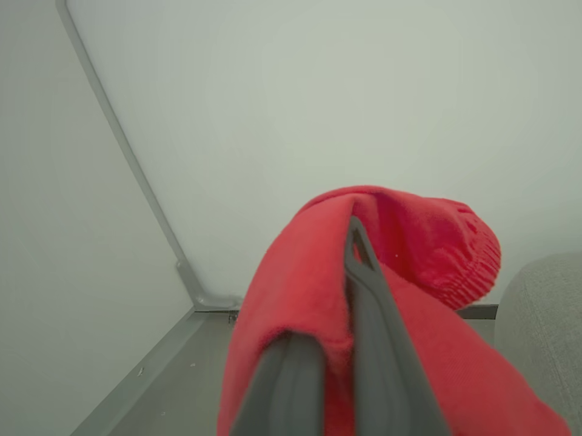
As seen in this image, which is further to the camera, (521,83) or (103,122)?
(103,122)

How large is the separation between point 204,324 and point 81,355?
1.298ft

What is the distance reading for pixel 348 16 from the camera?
0.59 meters

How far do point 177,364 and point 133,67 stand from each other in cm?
89.5

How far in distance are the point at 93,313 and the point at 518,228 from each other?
1037 mm

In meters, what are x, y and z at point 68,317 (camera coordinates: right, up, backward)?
(-0.531, -0.239, -0.756)

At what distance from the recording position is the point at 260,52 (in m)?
0.71

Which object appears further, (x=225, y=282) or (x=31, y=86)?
(x=225, y=282)

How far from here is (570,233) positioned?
1.731 feet

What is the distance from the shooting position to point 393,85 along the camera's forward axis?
0.60 meters

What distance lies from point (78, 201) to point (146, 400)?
0.58m

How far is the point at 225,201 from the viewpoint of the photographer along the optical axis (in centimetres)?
93.7

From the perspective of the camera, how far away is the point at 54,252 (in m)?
0.76

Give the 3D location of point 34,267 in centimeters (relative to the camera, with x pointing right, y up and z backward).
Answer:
(-57.6, -11.2, -72.2)

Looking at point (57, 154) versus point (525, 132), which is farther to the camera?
point (57, 154)

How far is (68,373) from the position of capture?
0.73 metres

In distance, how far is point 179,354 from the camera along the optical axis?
98.0 cm

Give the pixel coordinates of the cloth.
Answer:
[301, 285]
